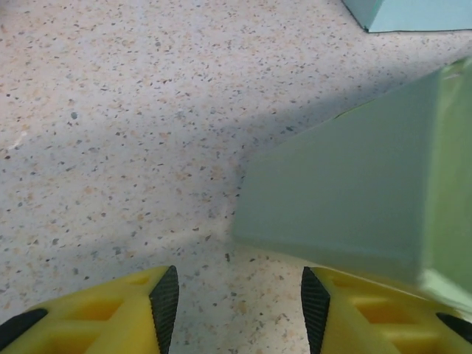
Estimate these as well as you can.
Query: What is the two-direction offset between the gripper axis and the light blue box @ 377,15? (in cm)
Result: 12.2 cm right and 8.6 cm up
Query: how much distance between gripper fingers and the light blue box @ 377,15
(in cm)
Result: 27.2 cm
